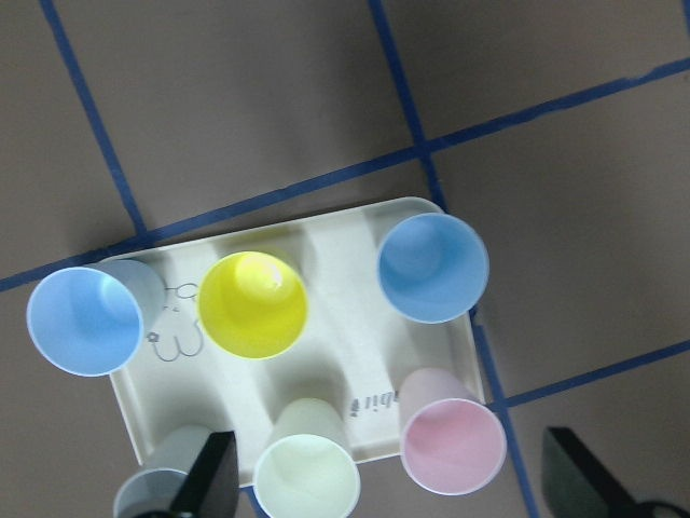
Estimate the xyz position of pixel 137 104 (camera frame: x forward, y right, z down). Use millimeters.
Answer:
(392, -165, -123)

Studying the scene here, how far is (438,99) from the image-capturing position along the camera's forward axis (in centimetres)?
40.2

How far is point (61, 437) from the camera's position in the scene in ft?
1.44

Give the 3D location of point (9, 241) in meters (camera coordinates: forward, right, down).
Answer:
(0.406, -0.276, -0.016)

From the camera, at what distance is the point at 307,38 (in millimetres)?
389

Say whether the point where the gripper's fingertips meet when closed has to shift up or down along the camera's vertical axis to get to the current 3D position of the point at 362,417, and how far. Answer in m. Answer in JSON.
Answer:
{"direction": "down", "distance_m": 0.081}

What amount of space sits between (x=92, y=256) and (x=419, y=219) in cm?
26.9

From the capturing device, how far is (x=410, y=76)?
1.305ft

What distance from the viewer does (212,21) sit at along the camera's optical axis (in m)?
0.38

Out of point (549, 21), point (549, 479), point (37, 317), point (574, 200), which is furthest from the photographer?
point (574, 200)

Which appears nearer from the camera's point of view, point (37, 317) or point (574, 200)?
point (37, 317)

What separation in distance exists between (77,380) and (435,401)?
304 mm

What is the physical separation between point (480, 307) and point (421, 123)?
164mm

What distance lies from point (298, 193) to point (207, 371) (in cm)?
17.2

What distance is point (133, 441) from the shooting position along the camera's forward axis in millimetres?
431

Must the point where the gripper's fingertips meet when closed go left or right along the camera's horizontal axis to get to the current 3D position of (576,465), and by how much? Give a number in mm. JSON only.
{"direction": "right", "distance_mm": 44}

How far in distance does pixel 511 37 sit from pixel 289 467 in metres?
0.39

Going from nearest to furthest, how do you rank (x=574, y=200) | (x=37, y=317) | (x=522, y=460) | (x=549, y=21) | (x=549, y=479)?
(x=549, y=479), (x=37, y=317), (x=549, y=21), (x=574, y=200), (x=522, y=460)

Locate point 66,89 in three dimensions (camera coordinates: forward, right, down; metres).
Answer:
(0.388, -0.219, -0.134)

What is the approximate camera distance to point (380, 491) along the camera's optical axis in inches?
18.13

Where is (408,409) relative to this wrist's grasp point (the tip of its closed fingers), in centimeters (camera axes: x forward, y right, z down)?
(21.6, 3.3, 5.4)

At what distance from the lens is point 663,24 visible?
1.308 feet

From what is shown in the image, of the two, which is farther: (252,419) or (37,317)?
(252,419)

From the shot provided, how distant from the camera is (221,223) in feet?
1.35

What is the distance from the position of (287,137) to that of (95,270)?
0.17m

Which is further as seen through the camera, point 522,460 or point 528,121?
point 522,460

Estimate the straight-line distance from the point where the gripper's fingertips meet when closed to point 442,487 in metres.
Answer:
0.25
